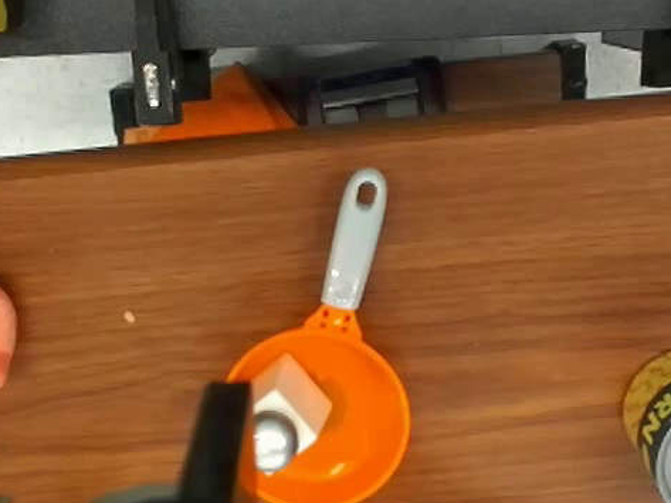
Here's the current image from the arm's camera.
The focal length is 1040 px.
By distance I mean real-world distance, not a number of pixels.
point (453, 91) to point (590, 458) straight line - 564 millimetres
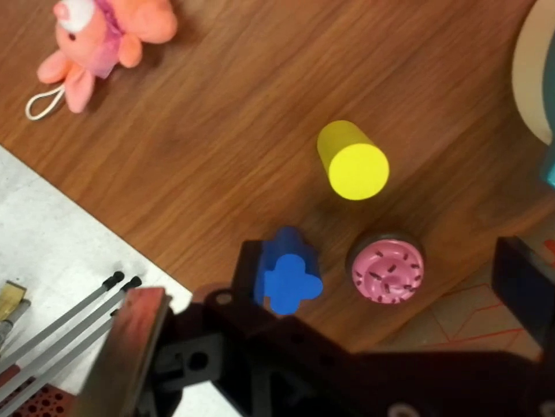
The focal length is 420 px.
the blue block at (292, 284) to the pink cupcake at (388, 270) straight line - 57 millimetres
